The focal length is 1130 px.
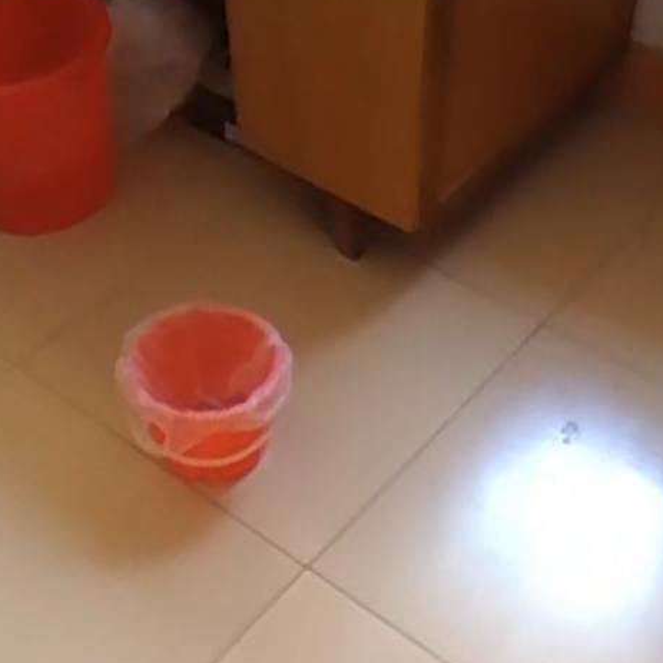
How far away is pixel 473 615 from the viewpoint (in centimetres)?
164.6

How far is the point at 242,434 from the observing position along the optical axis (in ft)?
5.052

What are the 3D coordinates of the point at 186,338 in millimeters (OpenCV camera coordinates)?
(-208, 11, 1619)

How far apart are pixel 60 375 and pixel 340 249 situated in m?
0.512

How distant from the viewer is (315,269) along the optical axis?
1933 mm

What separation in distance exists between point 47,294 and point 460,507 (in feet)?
2.433

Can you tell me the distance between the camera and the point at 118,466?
5.708ft

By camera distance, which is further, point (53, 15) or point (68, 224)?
point (68, 224)

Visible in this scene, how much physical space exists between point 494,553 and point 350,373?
1.135ft

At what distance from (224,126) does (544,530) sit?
908 millimetres

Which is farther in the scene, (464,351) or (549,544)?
(464,351)

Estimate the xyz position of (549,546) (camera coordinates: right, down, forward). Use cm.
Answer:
(32.6, 32.2, 168.4)

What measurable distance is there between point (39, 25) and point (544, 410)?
0.928m

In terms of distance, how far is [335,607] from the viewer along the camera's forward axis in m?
1.445

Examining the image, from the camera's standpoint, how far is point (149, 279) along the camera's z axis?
1.869 meters

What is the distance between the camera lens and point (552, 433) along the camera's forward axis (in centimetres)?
170.1

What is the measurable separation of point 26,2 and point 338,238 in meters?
0.619

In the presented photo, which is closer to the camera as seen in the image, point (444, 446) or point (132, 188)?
point (444, 446)

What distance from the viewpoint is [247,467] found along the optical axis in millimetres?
1606

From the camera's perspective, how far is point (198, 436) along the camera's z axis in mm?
1527

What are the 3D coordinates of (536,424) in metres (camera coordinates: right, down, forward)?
(0.308, 0.140, 1.696)
